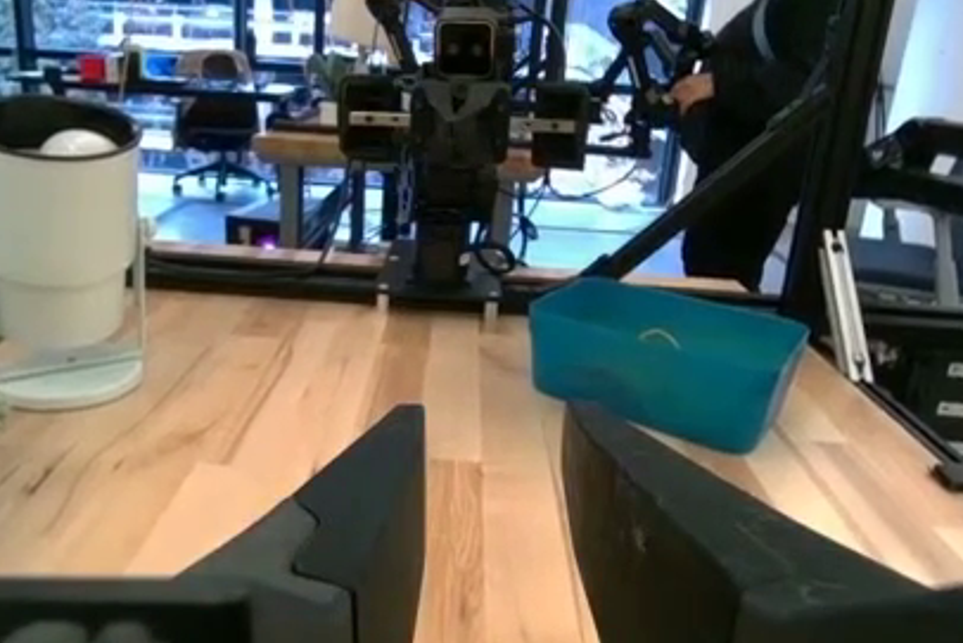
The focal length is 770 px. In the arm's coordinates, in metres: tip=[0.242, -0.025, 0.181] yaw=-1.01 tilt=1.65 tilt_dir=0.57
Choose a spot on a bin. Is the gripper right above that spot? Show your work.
Bin: pixel (665, 359)
Spot straight below the gripper: below the image
Gap right in the image ≈ 0.158 m
Gap up in the image ≈ 0.399 m
Image right, in the arm's axes = (cos(yaw), sin(yaw)) = (cos(-1.01), sin(-1.01)) = (0.532, -0.847)
Image up, in the arm's axes = (-sin(yaw), cos(yaw)) = (0.847, 0.532)
Move = gap right × image right + gap up × image up = 0.158 × (0.532, -0.847) + 0.399 × (0.847, 0.532) = (0.422, 0.078) m
New position = tip + move = (0.242, -0.025) + (0.422, 0.078) = (0.664, 0.053) m
Distance to move = √(0.422² + 0.078²) = 0.429 m
Lined up (within 0.02 m)? 0.429 ≥ 0.02, so no
